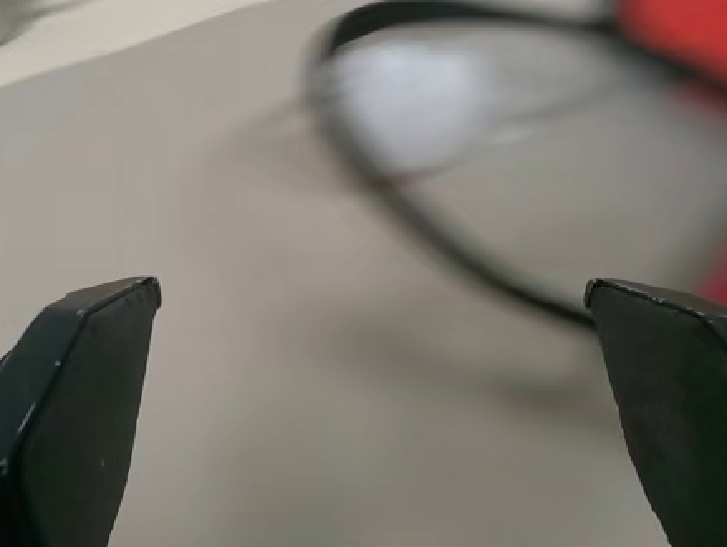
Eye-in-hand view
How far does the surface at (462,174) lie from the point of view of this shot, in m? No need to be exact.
0.27 metres

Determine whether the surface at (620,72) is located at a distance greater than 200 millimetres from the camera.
yes

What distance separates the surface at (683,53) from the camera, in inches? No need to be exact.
12 inches

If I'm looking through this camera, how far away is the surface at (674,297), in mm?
89 millimetres

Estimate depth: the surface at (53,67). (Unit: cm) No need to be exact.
38 centimetres

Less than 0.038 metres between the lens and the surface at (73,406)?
no

